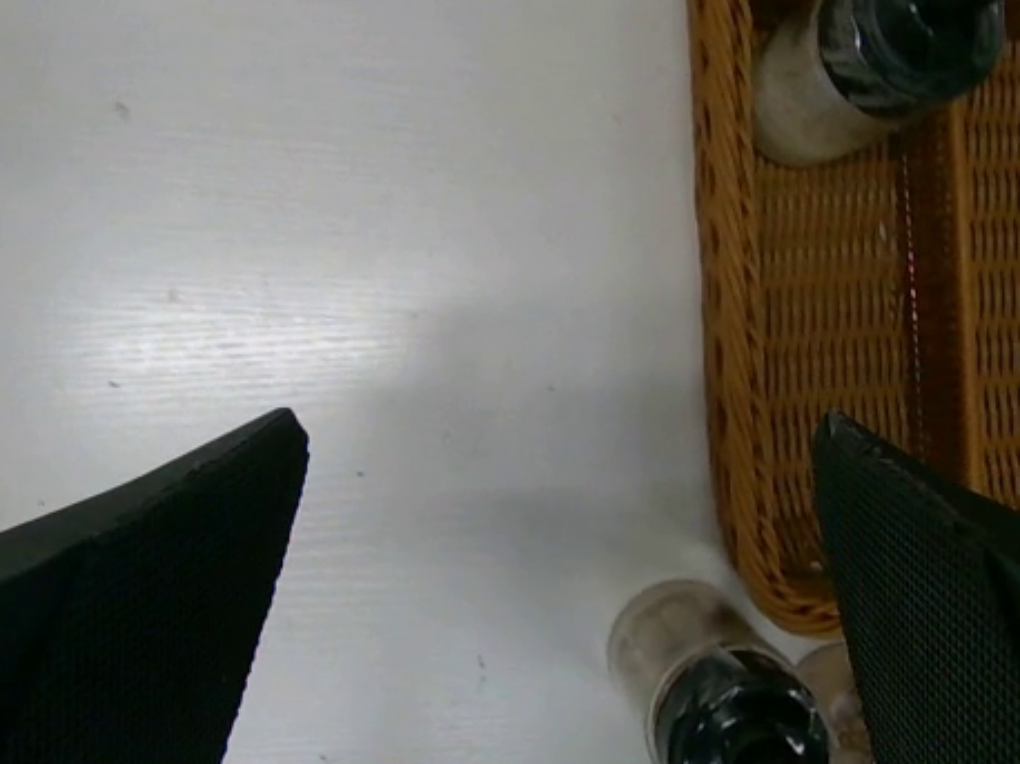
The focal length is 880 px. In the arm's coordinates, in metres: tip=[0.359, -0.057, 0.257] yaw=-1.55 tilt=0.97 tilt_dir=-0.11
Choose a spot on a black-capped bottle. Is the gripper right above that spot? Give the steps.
Black-capped bottle: pixel (738, 740)
Where the gripper would land: (474, 403)
Error right in the picture ~ 0.081 m
Error up in the picture ~ -0.109 m
Picture right, in the arm's axes = (cos(yaw), sin(yaw)) = (cos(-1.55), sin(-1.55)) = (0.021, -1.000)
Picture up, in the arm's axes = (-sin(yaw), cos(yaw)) = (1.000, 0.021)
Move = error right * picture right + error up * picture up = 0.081 * (0.021, -1.000) + (-0.109) * (1.000, 0.021) = (-0.107, -0.083) m
Goal = tip + move = (0.359, -0.057) + (-0.107, -0.083) = (0.252, -0.140) m
Length of the move = sqrt((-0.107)**2 + (-0.083)**2) = 0.135 m
Lined up (within 0.02 m)? 0.135 >= 0.02, so no
